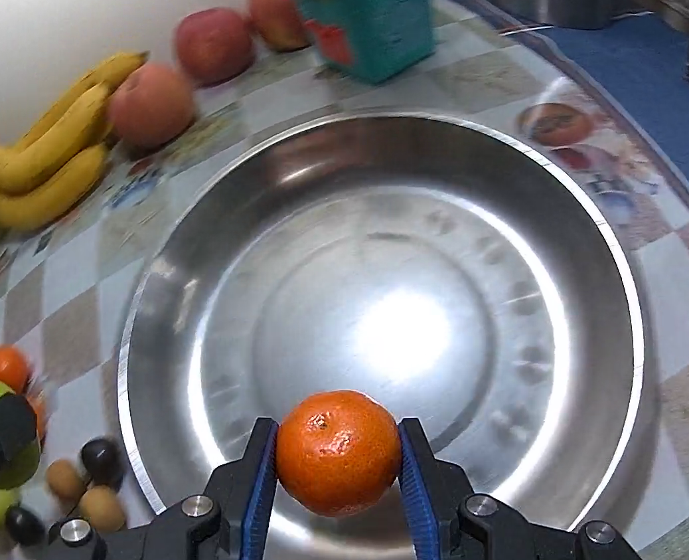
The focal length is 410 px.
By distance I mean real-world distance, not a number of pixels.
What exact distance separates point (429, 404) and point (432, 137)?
0.131m

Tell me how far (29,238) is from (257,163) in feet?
0.938

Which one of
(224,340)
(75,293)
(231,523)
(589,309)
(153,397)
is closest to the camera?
(231,523)

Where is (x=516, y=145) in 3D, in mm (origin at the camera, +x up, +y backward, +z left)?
(65, -173, -80)

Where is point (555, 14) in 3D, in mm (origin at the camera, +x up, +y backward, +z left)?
(237, -265, -182)

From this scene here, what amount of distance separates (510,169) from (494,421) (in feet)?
0.379

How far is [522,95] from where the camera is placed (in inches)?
9.17

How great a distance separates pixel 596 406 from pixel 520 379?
36 mm

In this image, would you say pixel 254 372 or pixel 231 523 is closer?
pixel 231 523

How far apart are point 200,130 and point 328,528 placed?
0.956 feet

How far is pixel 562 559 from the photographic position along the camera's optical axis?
58mm

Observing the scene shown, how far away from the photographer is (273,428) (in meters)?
0.107

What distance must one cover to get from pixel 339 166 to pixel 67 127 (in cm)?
24.7

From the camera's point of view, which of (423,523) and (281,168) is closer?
(423,523)

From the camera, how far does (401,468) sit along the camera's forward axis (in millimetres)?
103

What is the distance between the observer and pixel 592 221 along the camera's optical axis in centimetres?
14.8

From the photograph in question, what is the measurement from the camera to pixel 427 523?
6.9cm

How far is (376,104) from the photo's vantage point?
26.0 cm

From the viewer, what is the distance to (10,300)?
0.279 metres

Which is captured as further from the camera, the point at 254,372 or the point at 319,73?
the point at 319,73

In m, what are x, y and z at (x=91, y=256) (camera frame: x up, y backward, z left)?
(0.022, -0.263, 0.188)

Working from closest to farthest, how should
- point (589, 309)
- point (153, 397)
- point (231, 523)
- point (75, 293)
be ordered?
point (231, 523)
point (589, 309)
point (153, 397)
point (75, 293)

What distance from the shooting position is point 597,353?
13.9 cm
